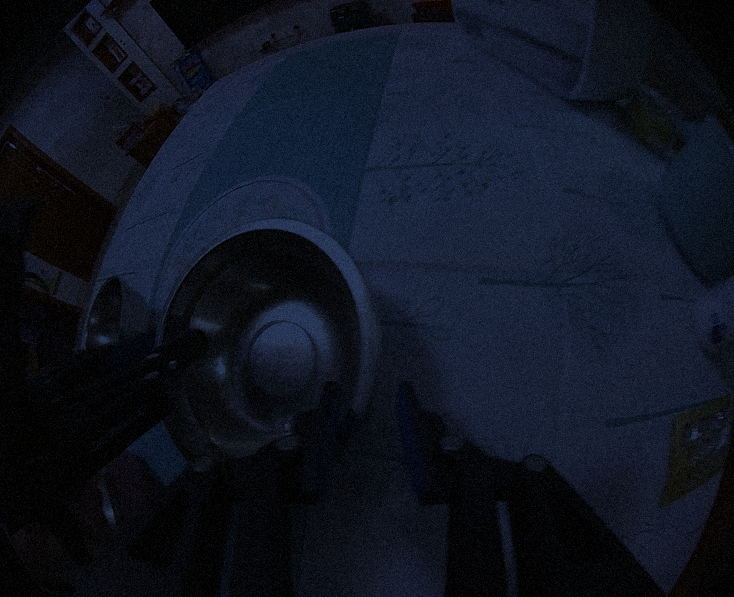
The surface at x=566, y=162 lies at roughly 17cm from the camera.
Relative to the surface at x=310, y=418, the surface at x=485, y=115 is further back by 11cm.
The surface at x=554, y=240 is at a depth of 16cm.
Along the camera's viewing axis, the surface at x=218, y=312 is 17cm out.
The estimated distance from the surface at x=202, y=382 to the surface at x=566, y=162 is 33cm.
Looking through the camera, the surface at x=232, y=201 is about 24cm away.
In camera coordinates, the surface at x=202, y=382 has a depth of 16cm.
